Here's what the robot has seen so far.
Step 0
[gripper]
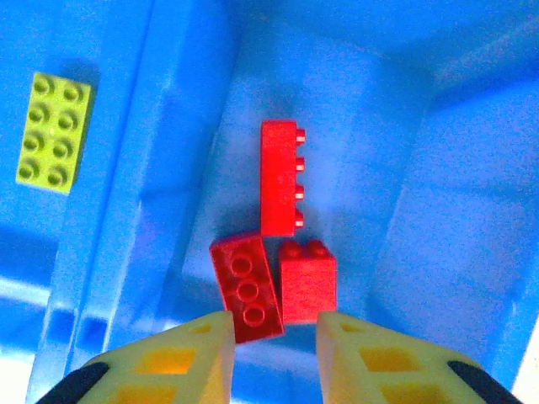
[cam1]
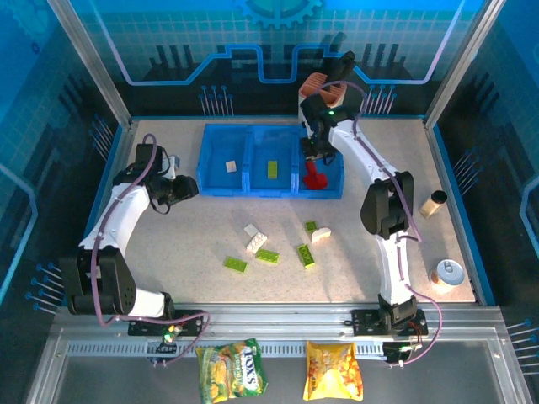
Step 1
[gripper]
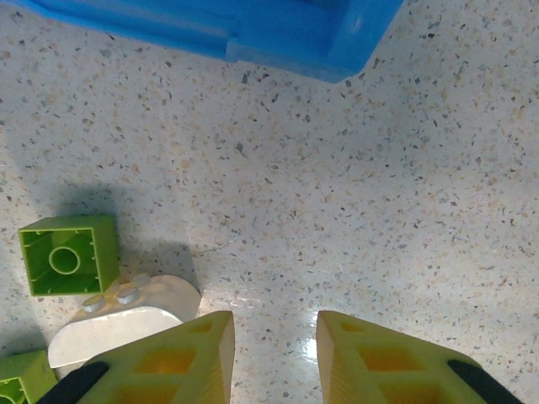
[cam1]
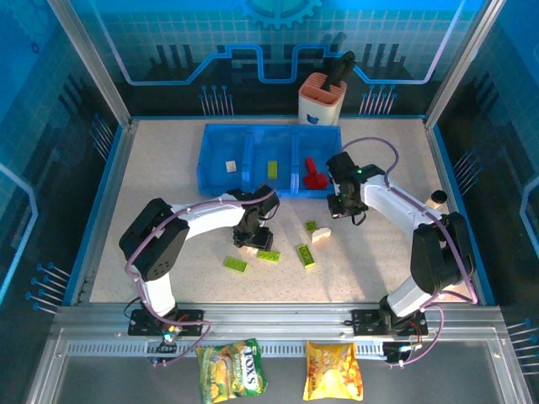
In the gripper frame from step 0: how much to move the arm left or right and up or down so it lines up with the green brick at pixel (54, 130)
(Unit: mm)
It needs 124 mm to the left and 29 mm up.
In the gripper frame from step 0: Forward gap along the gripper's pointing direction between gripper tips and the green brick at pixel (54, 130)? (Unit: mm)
115 mm more.
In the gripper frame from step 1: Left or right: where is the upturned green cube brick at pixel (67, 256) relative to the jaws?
It's left for the upturned green cube brick at pixel (67, 256).
